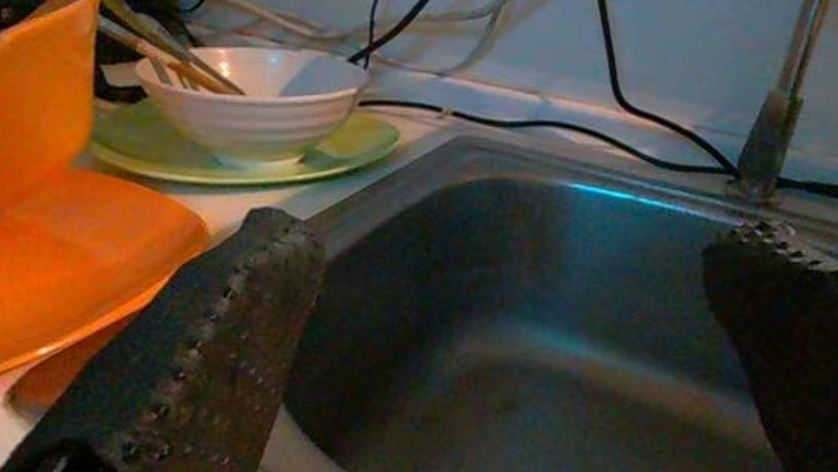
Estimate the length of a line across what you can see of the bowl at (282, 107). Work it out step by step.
Actual size ≈ 12.3 cm
Edges: (159, 107), (353, 107)
Apparent size = 353 − 159 = 194 px
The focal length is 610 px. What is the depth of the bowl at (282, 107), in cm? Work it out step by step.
Distance from the camera = focal length × actual size / apparent size = 610 × 12.3 / 194 = 38.7 cm
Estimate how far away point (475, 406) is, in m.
0.477
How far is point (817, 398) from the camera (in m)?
0.077
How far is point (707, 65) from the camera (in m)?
0.508
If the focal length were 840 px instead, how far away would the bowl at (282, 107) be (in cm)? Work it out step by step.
Distance from the camera = focal length × actual size / apparent size = 840 × 12.3 / 194 = 53.3 cm
